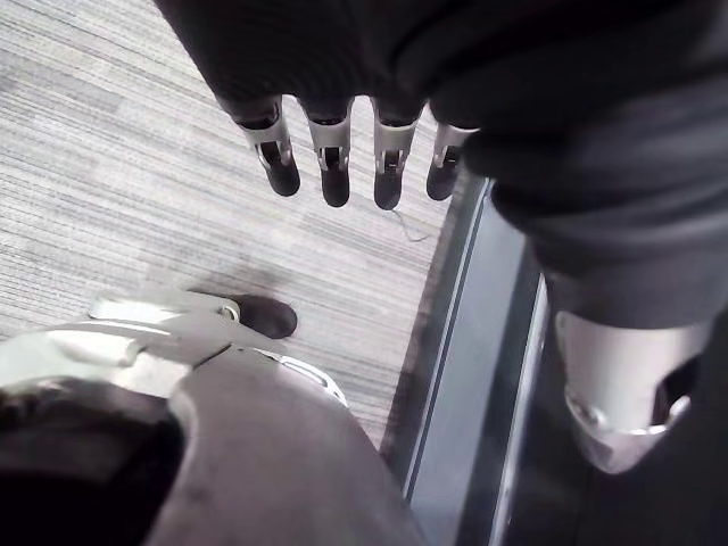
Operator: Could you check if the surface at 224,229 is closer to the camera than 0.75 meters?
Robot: Yes
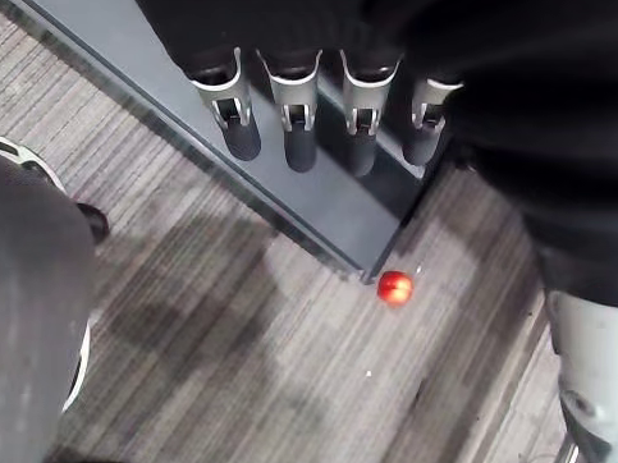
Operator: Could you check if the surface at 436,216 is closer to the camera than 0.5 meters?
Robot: No
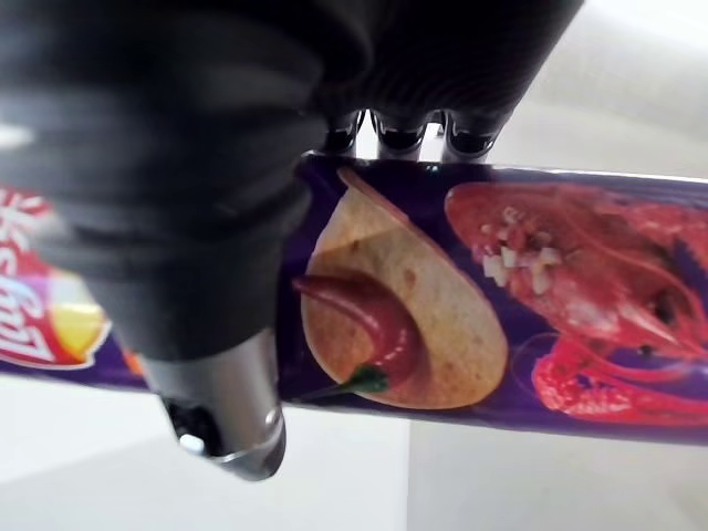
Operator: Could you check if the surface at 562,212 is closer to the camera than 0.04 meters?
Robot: No
